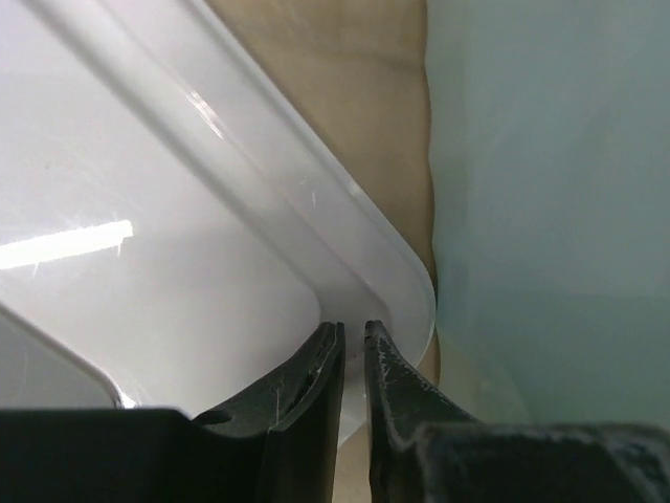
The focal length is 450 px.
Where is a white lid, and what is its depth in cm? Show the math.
Pixel: (149, 210)
Endpoints: (50, 337), (260, 71)
Size in pixels = sqrt((260 - 50)^2 + (337 - 71)^2) = 339 px
True size: about 10.2 cm
Depth = focal length * true size / size in pixels = 450 * 10.2 / 339 = 13.5 cm
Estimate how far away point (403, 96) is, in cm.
13.9
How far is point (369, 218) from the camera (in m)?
0.147
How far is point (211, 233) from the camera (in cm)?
14.0
